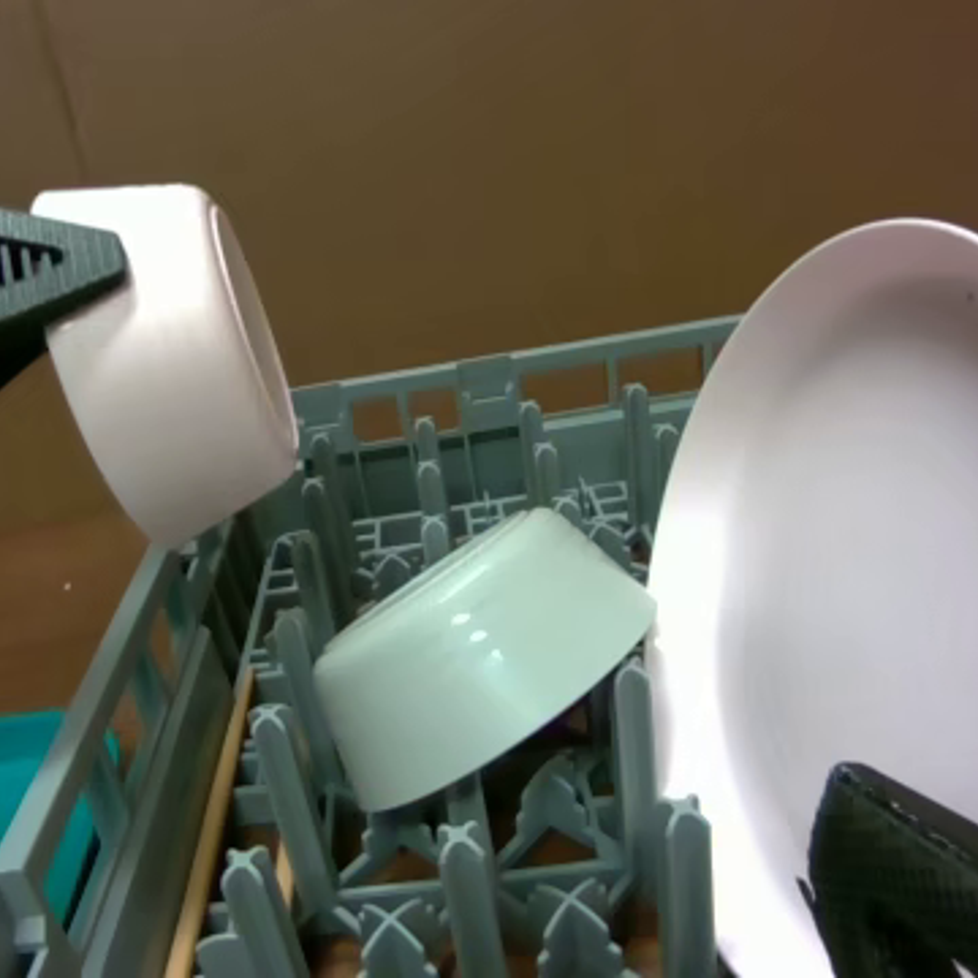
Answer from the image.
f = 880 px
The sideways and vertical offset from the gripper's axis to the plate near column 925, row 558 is 5.0 in to the right and 1.3 in down.
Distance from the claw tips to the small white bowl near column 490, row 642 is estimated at 5.8 in.
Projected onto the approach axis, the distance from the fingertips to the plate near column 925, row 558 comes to 4.5 in.
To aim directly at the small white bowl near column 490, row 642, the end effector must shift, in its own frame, down.
